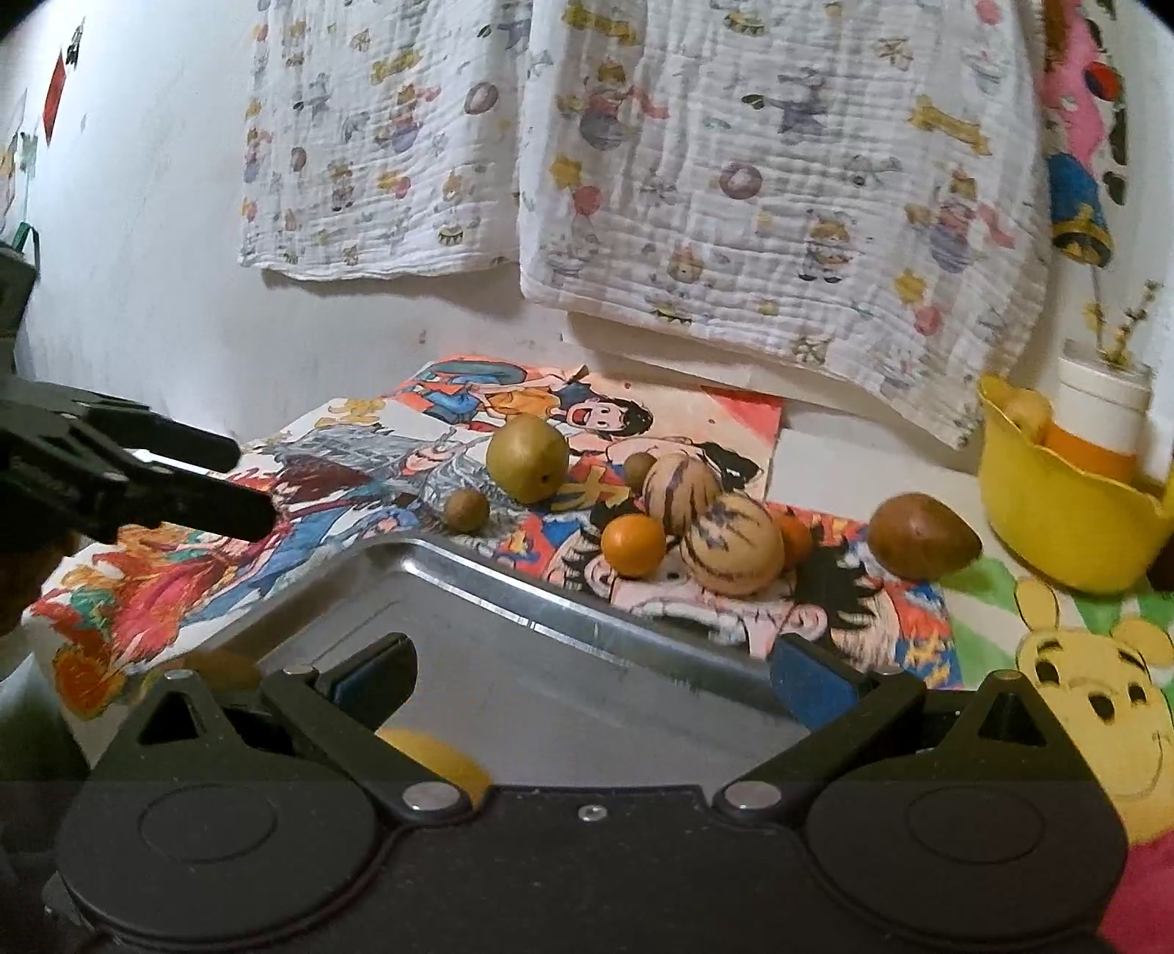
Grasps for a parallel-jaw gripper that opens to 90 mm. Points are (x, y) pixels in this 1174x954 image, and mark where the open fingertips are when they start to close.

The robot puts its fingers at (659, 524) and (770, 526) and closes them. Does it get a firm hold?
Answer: No

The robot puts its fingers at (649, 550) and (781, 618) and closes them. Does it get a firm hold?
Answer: No

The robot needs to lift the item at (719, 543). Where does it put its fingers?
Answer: [[676, 529], [803, 588]]

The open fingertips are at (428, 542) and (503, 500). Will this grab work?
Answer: No

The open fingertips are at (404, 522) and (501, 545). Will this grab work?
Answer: No

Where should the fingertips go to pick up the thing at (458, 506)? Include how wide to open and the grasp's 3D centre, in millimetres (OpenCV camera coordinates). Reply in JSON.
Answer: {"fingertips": [[428, 503], [508, 537]], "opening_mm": 67, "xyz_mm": [-79, 9, 332]}

